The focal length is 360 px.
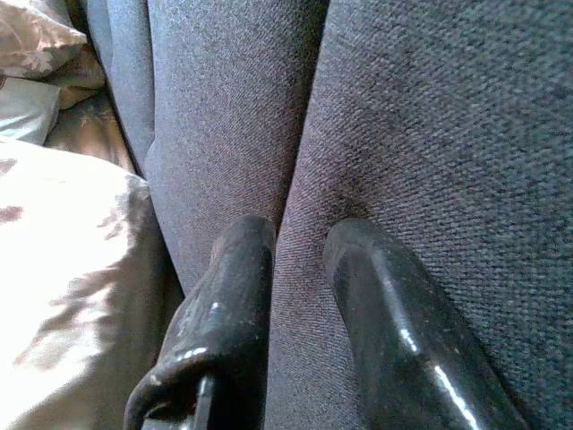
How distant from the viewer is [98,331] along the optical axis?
389mm

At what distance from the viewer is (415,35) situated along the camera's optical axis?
71 mm

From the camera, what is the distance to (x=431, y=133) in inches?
3.02

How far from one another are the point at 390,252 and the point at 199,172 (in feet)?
0.559

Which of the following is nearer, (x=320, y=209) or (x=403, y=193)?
(x=403, y=193)

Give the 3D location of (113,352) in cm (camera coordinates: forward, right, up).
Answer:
(37.9, -18.1, -14.8)

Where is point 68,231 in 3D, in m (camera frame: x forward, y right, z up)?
(0.468, -0.282, -0.025)

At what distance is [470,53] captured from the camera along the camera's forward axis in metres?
0.065

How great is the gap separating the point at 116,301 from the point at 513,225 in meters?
0.440

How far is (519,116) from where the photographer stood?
0.204 feet

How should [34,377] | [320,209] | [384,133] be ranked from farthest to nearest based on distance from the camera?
[34,377]
[320,209]
[384,133]

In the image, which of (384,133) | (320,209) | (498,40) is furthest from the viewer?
(320,209)

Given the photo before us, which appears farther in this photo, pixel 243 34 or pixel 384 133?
pixel 243 34

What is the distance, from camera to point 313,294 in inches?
5.25

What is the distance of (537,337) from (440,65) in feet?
0.178

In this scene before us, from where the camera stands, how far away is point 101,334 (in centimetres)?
38.8

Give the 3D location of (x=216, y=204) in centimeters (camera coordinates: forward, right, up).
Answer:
(21.5, -4.1, 0.4)

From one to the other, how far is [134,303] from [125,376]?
88 millimetres

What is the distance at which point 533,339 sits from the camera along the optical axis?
0.066 meters

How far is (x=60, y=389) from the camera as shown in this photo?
33.6cm

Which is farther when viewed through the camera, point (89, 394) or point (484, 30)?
point (89, 394)

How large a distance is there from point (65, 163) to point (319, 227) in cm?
57.8

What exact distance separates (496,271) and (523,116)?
0.098 ft
